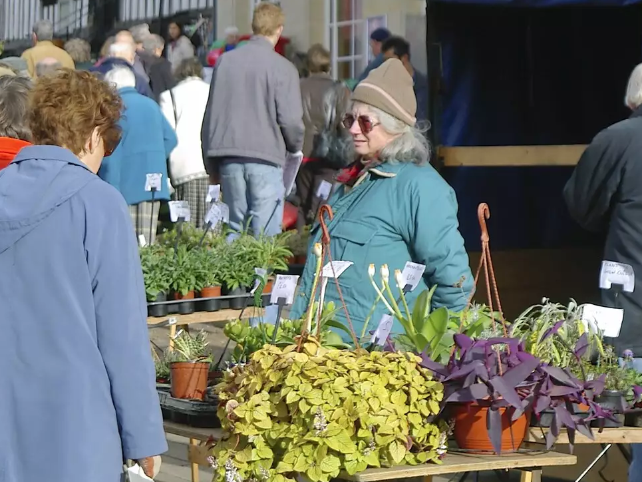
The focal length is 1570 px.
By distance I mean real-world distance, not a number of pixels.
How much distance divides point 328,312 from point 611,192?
6.13 ft

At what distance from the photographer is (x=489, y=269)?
437cm

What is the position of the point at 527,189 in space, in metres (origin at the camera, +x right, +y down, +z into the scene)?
(1.19, -0.30, 9.08)

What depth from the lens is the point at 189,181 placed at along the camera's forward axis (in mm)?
12274

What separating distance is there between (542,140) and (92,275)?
5789 mm

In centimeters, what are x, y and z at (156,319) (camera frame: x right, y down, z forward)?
(-70, 33, 664)

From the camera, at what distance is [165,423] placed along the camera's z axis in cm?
437

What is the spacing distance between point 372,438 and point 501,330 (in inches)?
29.1

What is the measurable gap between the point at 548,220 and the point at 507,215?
0.84ft

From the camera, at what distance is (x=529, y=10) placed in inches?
340

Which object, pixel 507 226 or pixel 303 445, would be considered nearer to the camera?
pixel 303 445

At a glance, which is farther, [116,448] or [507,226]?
[507,226]

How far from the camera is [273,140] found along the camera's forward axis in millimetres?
10260

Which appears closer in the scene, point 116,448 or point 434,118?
point 116,448

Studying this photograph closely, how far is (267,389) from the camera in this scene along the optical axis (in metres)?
3.84

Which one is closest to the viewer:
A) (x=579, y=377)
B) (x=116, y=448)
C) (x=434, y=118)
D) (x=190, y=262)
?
(x=116, y=448)

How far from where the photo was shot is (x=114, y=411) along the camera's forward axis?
11.6 feet

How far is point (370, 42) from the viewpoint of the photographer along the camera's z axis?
15064 millimetres

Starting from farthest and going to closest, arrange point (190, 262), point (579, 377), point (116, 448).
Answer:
point (190, 262)
point (579, 377)
point (116, 448)

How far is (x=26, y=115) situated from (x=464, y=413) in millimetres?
1362

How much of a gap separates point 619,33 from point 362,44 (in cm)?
806

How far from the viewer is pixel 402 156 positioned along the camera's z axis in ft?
16.2

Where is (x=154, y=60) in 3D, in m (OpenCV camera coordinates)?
(-1.55, -1.68, 14.60)
